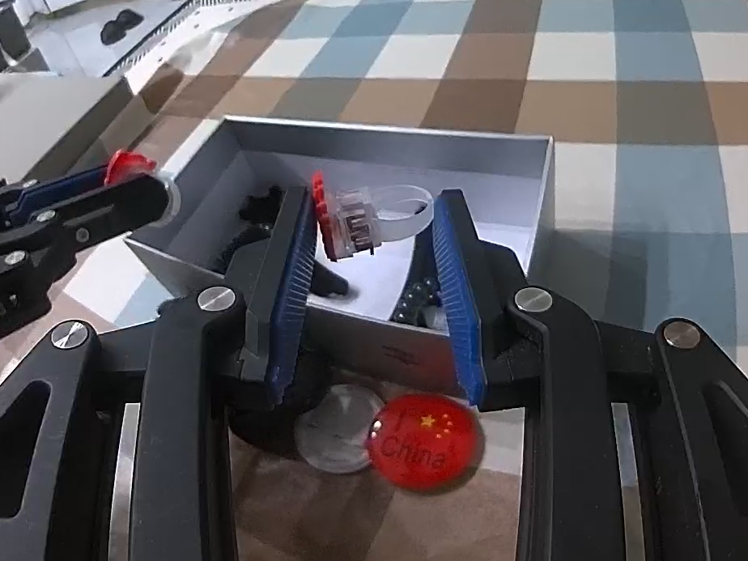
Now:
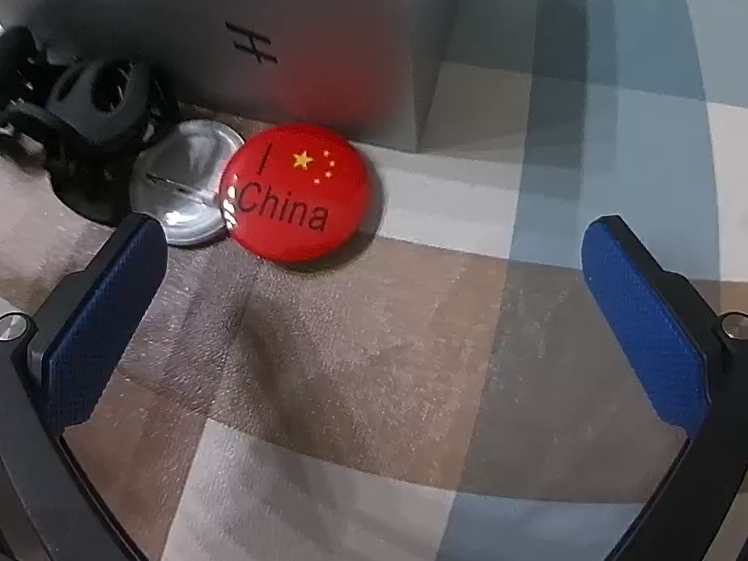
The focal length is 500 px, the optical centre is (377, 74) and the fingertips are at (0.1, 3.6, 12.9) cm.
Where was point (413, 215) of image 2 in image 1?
[507, 451]
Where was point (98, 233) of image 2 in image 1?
[268, 459]
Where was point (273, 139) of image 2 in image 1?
[406, 405]
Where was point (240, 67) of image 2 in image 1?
[383, 363]
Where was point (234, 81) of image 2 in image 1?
[375, 361]
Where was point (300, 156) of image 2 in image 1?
[426, 418]
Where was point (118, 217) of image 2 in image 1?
[286, 451]
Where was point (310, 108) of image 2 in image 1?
[434, 384]
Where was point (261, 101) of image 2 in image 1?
[394, 371]
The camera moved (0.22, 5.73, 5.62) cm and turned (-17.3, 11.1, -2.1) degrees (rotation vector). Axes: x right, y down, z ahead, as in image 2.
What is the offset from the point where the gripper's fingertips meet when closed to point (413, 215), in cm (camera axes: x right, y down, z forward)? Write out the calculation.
Match in image 1: (507, 451)
Lens distortion: too large to triangulate
Depth ≈ 13.3 cm
Right of the camera ≈ 1.0 cm
Down from the camera ≈ 3.9 cm
From the fingertips = (right, down, depth) − fingertips = (1.0, 3.9, 13.3) − (0.1, 3.6, 12.9) = (0.9, 0.3, 0.4) cm
If I closed now, would that point be between the fingertips? yes
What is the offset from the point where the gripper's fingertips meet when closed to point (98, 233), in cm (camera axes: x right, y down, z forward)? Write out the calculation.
Match in image 1: (268, 459)
Lens distortion: too large to triangulate
Depth ≈ 13.5 cm
Right of the camera ≈ -8.9 cm
Down from the camera ≈ 5.0 cm
From the fingertips = (right, down, depth) − fingertips = (-8.9, 5.0, 13.5) − (0.1, 3.6, 12.9) = (-9.0, 1.4, 0.6) cm
If I closed now, would that point be between the fingertips? no
